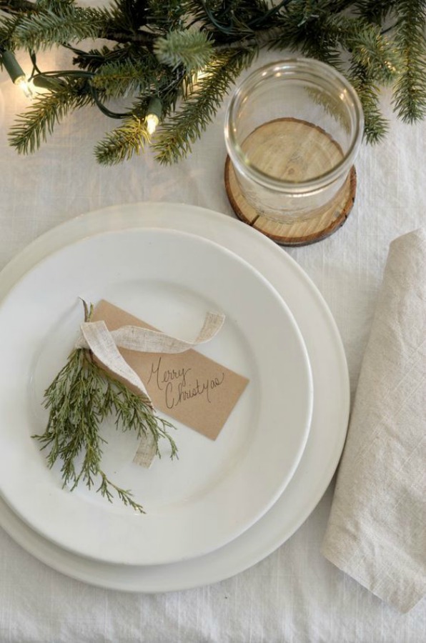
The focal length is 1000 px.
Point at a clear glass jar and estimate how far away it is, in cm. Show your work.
Position in the image: (292, 137)
Opposite edges: (279, 220), (305, 58)
Size in pixels = √((305 - 279)² + (220 - 58)²) = 164 px
Real size ≈ 11.7 cm
Distance = focal length · real size / size in pixels = 1000 · 11.7 / 164 = 71.3 cm
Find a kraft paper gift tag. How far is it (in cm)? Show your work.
Position in the image: (179, 379)
Opposite edges: (93, 312), (228, 416)
Size in pixels = √((228 - 93)² + (416 - 312)²) = 170 px
Real size ≈ 12.4 cm
Distance = focal length · real size / size in pixels = 1000 · 12.4 / 170 = 72.9 cm
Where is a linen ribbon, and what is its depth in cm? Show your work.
Position in the image: (142, 345)
Opposite edges: (134, 461), (152, 329)
Size in pixels = √((152 - 134)² + (461 - 329)²) = 133 px
Real size ≈ 9.5 cm
Distance = focal length · real size / size in pixels = 1000 · 9.5 / 133 = 71.4 cm
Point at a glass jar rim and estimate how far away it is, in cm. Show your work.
Position in the image: (316, 78)
Opposite edges: (264, 186), (322, 62)
Size in pixels = √((322 - 264)² + (186 - 62)²) = 137 px
Real size ≈ 9.4 cm
Distance = focal length · real size / size in pixels = 1000 · 9.4 / 137 = 68.6 cm
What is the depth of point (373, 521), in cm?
71.7
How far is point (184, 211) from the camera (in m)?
0.749
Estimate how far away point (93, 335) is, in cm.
71.7
